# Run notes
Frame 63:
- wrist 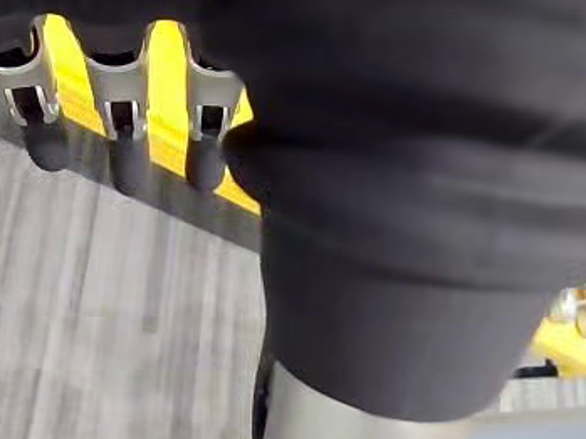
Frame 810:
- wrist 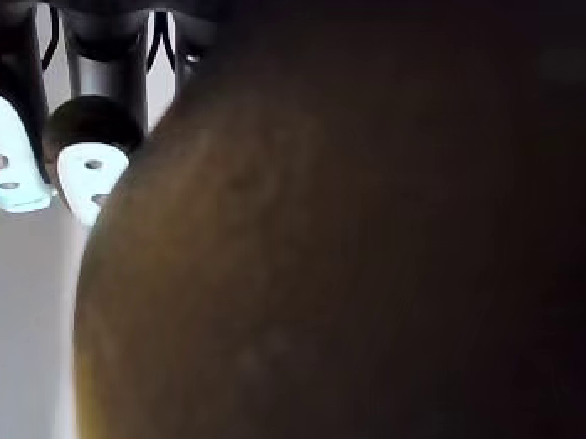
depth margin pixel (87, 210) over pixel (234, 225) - 1.9 inches
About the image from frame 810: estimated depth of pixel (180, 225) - 3.0 inches
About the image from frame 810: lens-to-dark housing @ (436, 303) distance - 2.2 inches
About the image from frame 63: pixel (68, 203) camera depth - 25.1 inches
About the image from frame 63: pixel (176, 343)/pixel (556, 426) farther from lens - pixel (176, 343)
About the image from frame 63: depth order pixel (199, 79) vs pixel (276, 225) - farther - pixel (199, 79)
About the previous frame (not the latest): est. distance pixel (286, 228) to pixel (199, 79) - 3.9 inches
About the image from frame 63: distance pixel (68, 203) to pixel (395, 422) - 25.8 inches
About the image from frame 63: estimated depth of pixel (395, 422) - 2.5 inches
